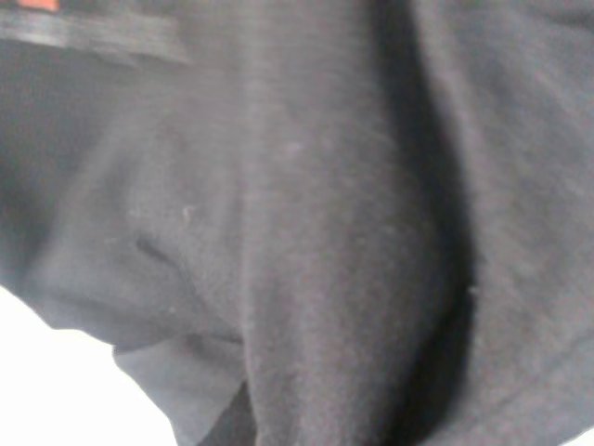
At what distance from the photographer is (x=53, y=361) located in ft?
0.805

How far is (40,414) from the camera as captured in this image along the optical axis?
25.3cm

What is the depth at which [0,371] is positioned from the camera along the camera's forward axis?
0.252 m
